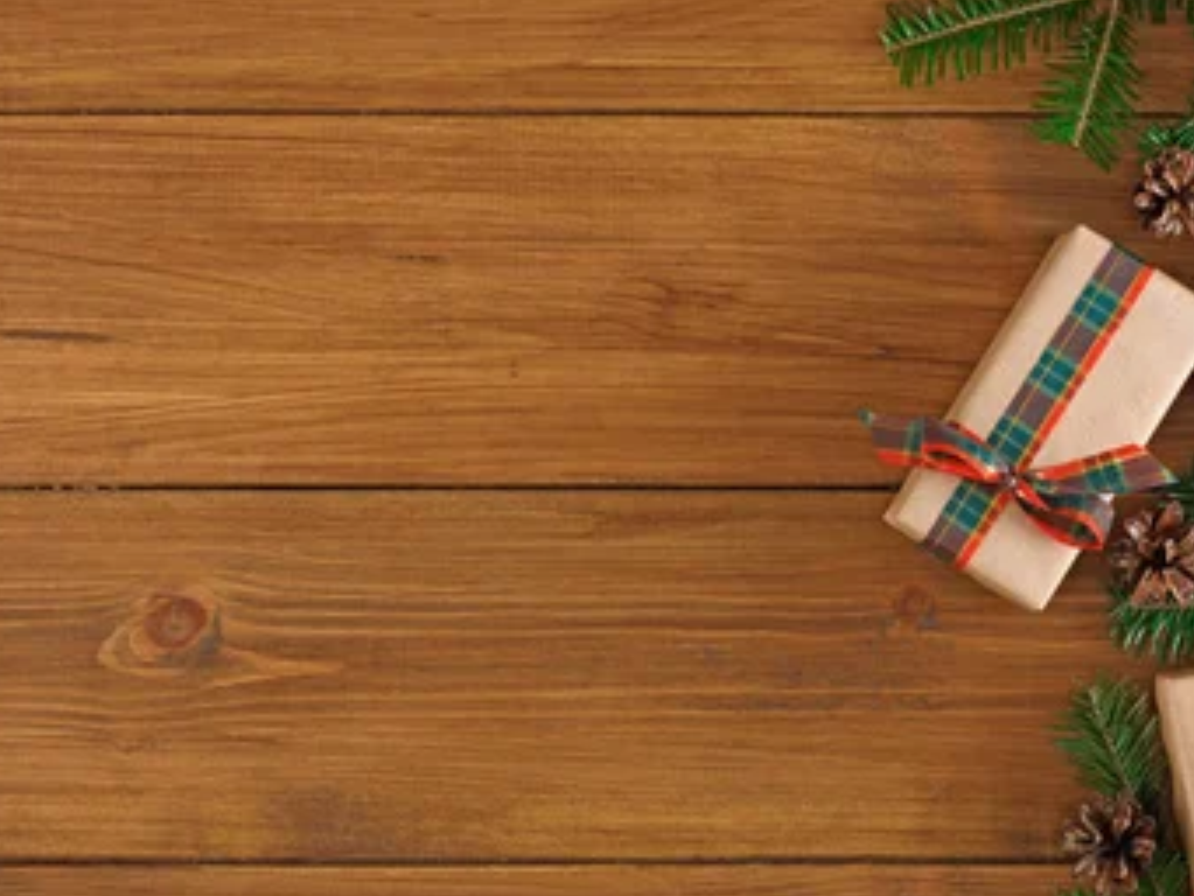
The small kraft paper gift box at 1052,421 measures 3.3 inches across.
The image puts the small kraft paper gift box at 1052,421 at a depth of 43.2 inches.
